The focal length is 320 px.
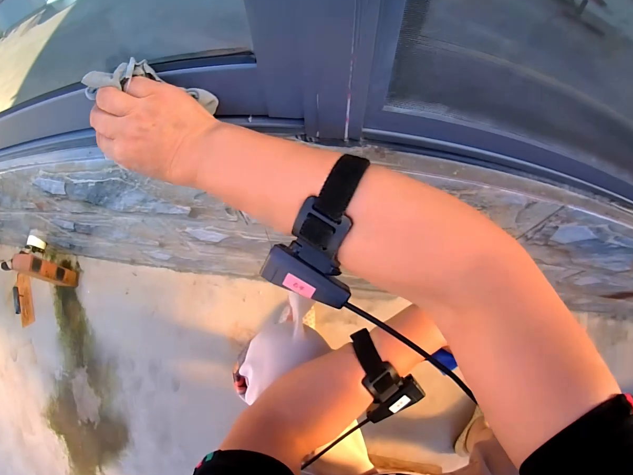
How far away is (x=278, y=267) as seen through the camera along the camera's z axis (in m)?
0.247

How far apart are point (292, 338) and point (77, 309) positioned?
955 millimetres

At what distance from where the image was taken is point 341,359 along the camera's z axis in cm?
33.4

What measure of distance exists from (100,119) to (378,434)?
2.924 feet

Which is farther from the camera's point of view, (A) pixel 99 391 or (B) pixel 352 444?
(A) pixel 99 391

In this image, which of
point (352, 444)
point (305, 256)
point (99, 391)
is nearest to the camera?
point (305, 256)

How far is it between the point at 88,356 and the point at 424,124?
1118 millimetres

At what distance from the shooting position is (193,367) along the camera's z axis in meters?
0.807

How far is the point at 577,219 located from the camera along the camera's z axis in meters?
0.311

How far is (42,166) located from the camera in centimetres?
35.1

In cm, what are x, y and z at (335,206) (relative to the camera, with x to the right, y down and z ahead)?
(1.2, -2.0, 20.8)

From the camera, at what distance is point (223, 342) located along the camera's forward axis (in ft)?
2.725

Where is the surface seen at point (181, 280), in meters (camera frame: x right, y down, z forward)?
(-0.399, 0.121, 0.892)

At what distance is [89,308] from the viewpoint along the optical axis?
868mm

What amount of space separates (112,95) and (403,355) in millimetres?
381

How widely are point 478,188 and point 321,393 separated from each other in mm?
273

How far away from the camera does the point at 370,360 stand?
1.010 feet

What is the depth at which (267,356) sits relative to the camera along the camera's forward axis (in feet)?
1.199

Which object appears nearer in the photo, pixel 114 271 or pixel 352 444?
pixel 352 444

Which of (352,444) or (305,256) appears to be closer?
(305,256)

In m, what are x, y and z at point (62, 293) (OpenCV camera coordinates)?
(-0.919, 0.175, 0.893)

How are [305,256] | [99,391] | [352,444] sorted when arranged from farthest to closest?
[99,391], [352,444], [305,256]

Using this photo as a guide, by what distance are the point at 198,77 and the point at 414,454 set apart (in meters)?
0.959
